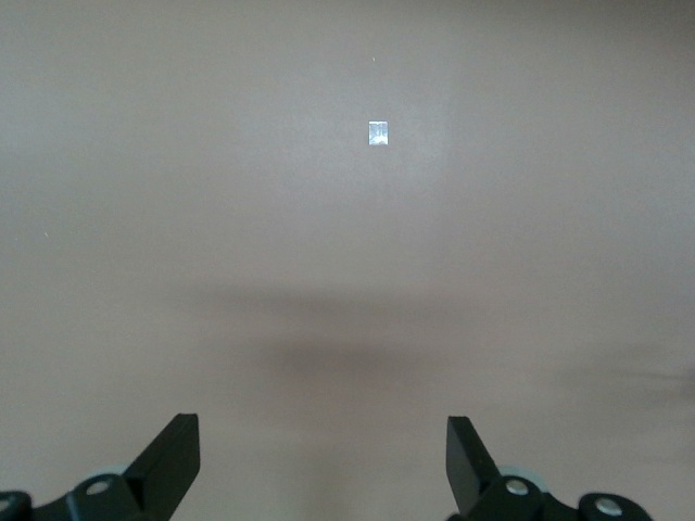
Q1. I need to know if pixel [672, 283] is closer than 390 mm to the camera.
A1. no

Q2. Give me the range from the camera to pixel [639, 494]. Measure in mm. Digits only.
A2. 637

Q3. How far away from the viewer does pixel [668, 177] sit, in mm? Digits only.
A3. 558

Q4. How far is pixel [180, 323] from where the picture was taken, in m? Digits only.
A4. 0.598

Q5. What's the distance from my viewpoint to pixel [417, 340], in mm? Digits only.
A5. 599

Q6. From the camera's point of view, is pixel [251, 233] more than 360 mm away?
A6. yes

